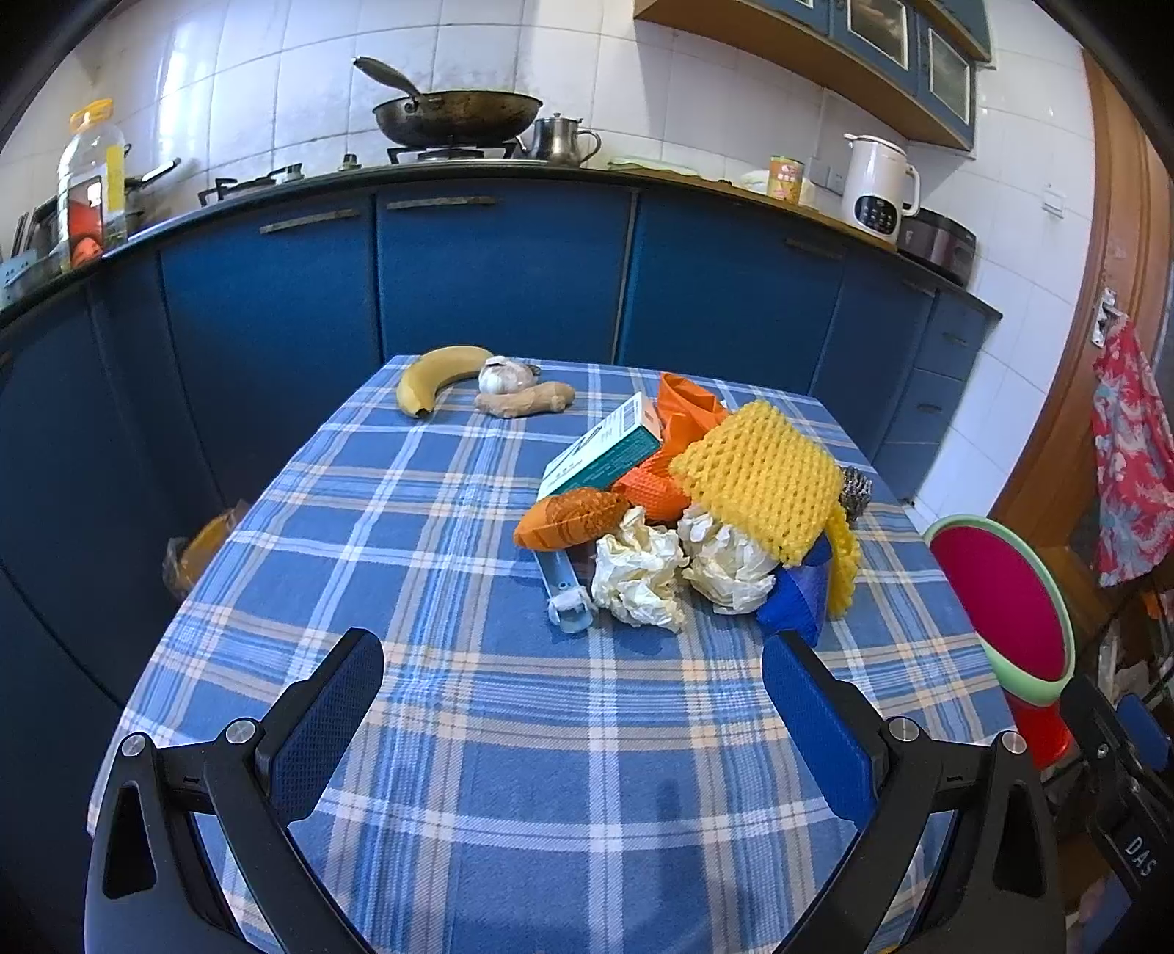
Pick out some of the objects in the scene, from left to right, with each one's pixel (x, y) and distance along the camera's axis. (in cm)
- yellow banana: [417, 387]; 38.4 cm
- garlic bulb: [499, 375]; 41.3 cm
- ginger root: [554, 396]; 40.8 cm
- teal and white box: [630, 434]; 25.6 cm
- crumpled white paper: [637, 565]; 21.1 cm
- orange plastic packaging: [687, 410]; 26.5 cm
- crumpled white paper: [726, 566]; 23.8 cm
- yellow foam net: [753, 471]; 22.8 cm
- white electric kettle: [873, 195]; 71.7 cm

